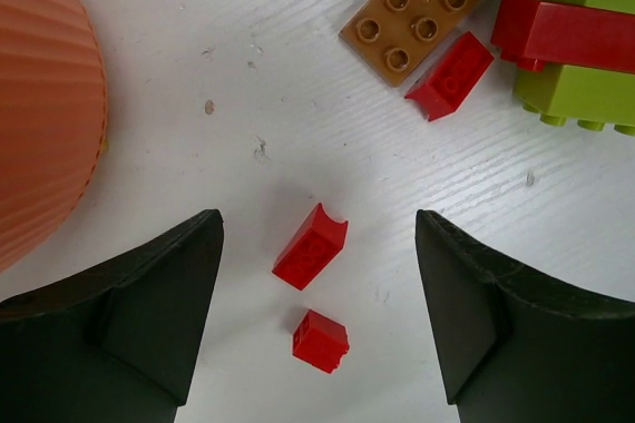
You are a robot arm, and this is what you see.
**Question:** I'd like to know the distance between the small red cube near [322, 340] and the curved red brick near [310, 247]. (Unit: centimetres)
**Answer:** Approx. 4.2 cm.

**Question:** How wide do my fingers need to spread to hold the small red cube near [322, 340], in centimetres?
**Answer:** Approx. 2.5 cm.

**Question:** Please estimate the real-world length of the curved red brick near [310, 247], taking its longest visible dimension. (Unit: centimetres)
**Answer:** Approx. 3.4 cm.

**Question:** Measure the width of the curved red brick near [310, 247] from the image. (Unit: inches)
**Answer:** Approx. 0.7 in.

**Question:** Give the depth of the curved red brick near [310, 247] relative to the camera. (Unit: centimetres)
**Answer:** Approx. 17.8 cm.

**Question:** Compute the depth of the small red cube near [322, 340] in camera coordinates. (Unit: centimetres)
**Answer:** Approx. 18.6 cm.

